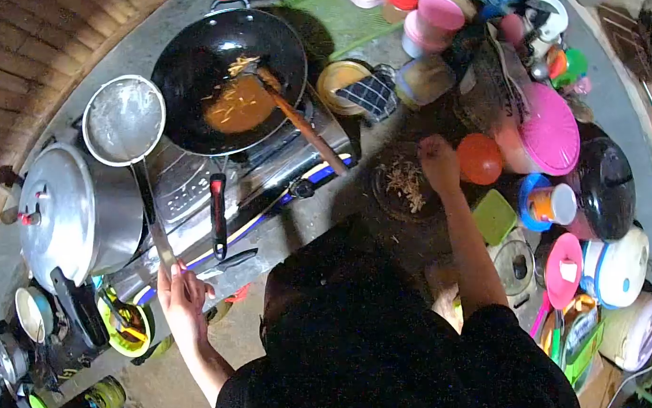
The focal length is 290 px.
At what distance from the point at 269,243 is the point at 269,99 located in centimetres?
34.1

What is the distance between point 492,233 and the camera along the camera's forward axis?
63.7 cm

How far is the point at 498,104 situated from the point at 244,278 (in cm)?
78.0

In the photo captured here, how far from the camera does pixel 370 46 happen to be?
0.703 meters

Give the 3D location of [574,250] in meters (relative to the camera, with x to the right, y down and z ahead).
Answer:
(0.693, 0.095, 0.576)

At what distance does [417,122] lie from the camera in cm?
67.7

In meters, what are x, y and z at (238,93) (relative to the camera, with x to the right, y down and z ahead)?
(-0.179, -0.239, 0.566)

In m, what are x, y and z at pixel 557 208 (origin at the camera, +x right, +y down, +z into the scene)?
(0.510, -0.011, 0.489)

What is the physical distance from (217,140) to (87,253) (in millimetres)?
344

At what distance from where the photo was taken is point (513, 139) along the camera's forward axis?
610 millimetres

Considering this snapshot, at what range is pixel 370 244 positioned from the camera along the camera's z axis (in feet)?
2.283

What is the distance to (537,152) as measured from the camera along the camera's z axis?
504 millimetres

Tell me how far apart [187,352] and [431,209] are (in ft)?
1.967

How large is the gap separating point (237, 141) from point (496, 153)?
23.60 inches

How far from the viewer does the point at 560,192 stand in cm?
48.2

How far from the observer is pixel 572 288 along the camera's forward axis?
580 millimetres

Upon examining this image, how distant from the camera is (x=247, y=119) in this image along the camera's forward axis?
56.9 centimetres

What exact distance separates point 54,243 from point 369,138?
0.726m
